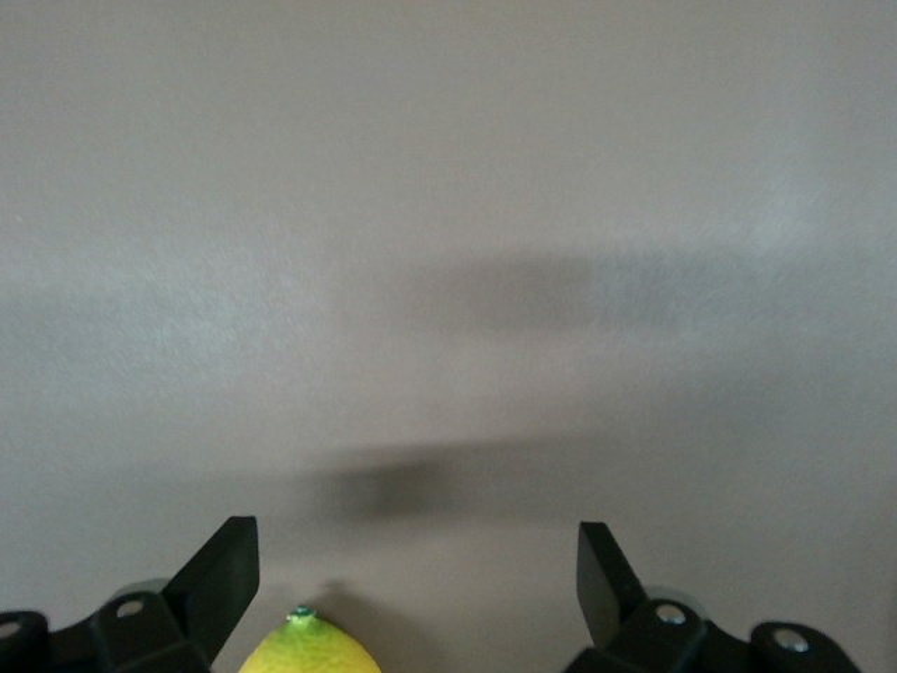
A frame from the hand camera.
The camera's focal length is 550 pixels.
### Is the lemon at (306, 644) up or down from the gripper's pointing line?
You'd move down.

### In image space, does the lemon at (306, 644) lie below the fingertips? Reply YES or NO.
YES.

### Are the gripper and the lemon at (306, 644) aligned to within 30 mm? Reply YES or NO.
NO.

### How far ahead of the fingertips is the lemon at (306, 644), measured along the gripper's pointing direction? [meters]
Still 0.023 m.

